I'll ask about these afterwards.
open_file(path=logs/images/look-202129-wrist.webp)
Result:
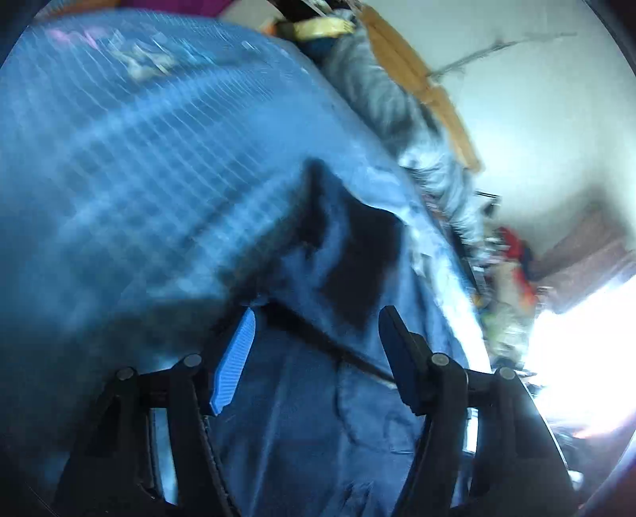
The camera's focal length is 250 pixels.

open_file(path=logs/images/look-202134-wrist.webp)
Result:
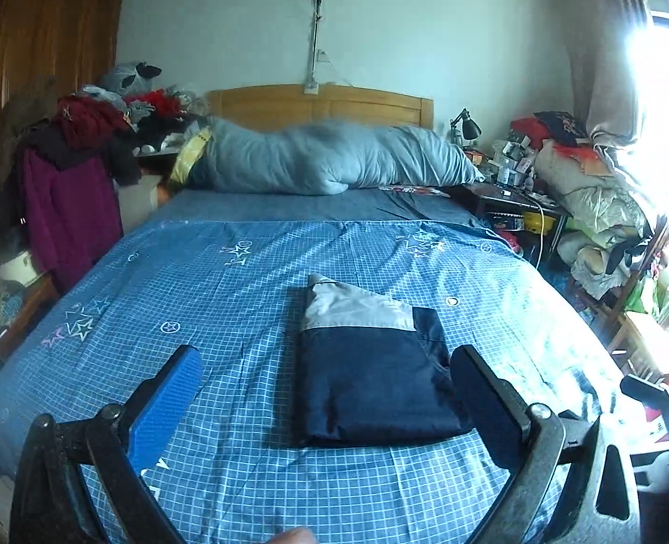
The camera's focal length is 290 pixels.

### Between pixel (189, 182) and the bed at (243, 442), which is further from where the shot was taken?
pixel (189, 182)

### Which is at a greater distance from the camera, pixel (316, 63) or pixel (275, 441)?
pixel (316, 63)

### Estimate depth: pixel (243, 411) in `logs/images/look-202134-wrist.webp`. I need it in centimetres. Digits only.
35.1

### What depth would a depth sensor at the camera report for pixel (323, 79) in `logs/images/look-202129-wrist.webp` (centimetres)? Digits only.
68.8

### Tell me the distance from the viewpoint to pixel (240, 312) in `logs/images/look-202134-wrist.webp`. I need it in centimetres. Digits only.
52.4

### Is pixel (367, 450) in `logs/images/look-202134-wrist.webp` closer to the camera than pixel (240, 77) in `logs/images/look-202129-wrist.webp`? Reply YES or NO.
NO

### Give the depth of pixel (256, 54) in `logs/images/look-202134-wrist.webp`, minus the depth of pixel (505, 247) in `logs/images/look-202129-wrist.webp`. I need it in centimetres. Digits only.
-31.1

